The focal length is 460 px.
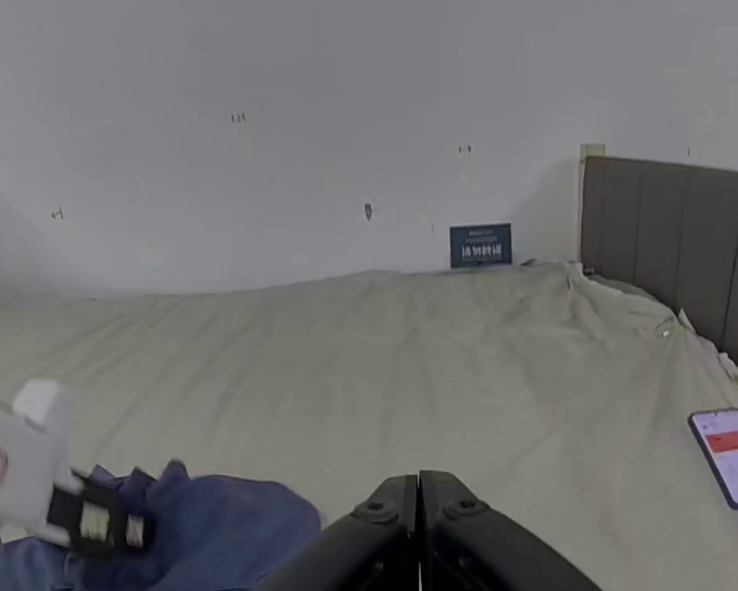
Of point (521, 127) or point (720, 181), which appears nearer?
point (720, 181)

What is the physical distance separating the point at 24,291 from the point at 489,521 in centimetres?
173.7

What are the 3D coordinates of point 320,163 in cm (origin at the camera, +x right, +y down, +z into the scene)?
(-13.4, -35.0, 121.0)

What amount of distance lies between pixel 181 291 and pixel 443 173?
0.83 meters

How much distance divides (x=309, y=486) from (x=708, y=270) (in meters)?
0.66

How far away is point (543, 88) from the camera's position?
44.55 inches

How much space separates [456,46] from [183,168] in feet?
2.68

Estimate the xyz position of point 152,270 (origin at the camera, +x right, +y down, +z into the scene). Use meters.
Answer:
(-0.648, -0.070, 1.302)

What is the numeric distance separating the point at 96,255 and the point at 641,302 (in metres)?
1.45

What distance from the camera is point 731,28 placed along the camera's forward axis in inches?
40.37

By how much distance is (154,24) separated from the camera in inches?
42.86

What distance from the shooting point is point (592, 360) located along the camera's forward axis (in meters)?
0.65

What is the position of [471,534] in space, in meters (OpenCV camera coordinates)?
(0.018, 0.044, 0.076)

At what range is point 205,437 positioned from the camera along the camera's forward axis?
1.908 ft

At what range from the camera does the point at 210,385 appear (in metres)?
0.71

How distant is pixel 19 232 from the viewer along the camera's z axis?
4.165ft

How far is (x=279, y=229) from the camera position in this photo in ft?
4.15

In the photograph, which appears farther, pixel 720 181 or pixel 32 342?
pixel 32 342

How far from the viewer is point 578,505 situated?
1.328 ft

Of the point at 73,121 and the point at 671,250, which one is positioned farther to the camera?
the point at 73,121

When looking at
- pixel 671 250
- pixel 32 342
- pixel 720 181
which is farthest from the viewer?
pixel 32 342

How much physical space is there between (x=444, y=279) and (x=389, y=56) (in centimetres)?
60.5

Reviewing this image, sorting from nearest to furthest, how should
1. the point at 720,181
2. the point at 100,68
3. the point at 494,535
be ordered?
1. the point at 494,535
2. the point at 720,181
3. the point at 100,68
